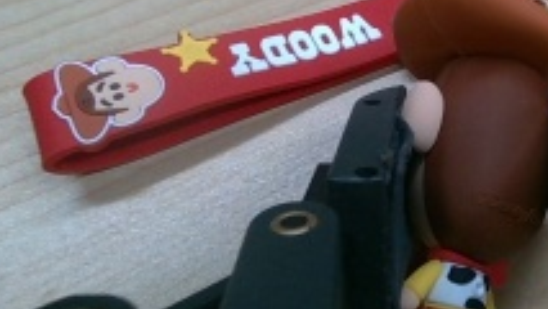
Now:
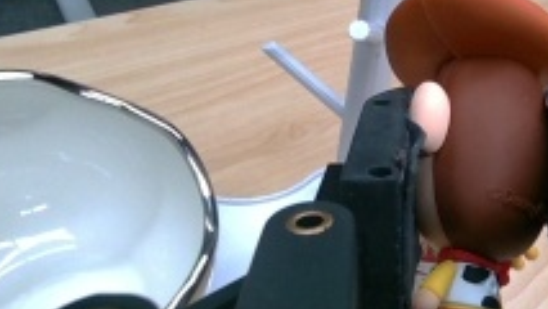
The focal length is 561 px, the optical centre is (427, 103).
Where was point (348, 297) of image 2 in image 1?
on the gripper
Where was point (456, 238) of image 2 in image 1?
moved
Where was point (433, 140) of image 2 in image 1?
moved
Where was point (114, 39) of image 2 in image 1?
out of view
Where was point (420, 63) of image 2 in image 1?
moved
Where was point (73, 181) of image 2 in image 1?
out of view
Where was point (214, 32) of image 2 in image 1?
out of view
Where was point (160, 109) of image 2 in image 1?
out of view
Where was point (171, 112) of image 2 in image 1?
out of view
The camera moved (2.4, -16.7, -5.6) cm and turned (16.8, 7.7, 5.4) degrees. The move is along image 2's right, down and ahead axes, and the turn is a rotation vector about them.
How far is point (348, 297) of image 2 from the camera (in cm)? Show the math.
Match in image 1: it moves with the camera, so can't triangulate
Depth ≈ 5.8 cm
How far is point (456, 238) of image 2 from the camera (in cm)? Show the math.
Match in image 1: it moved, so can't triangulate
Depth ≈ 9.4 cm
